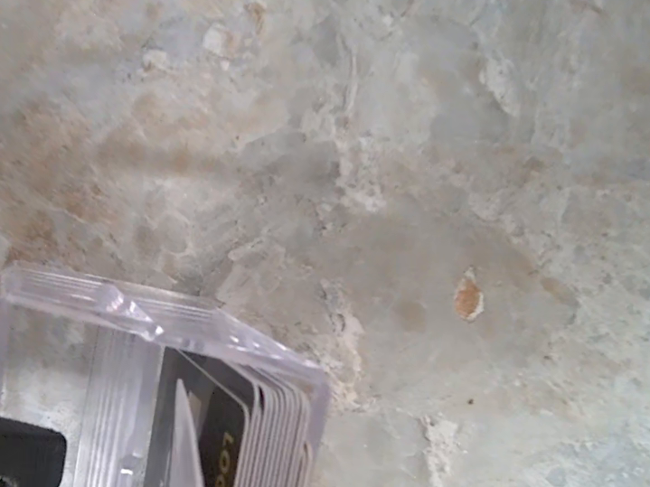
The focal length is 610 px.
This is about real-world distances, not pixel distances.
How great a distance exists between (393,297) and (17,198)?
10.8cm

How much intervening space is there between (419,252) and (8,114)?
11.9cm

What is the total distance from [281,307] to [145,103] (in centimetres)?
6.4

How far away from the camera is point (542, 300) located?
0.595 feet

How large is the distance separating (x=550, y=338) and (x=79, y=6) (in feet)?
0.503

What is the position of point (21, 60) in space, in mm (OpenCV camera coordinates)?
(-84, -47, 161)

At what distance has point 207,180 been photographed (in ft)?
0.551

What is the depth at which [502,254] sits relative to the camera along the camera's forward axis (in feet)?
0.589

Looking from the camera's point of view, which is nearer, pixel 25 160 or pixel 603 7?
pixel 25 160

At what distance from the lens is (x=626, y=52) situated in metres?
0.184

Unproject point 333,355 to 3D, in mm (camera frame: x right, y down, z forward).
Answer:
(1, 30, 173)

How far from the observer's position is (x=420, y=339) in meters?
0.176

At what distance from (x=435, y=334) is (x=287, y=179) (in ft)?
0.188

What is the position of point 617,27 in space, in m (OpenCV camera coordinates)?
(0.070, -0.049, 0.184)

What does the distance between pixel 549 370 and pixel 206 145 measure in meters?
0.110

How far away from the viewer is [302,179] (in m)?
0.172

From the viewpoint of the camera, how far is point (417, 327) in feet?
0.578

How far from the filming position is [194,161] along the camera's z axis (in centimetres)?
16.7

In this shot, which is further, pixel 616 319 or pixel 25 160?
pixel 616 319

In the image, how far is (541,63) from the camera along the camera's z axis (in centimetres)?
18.1
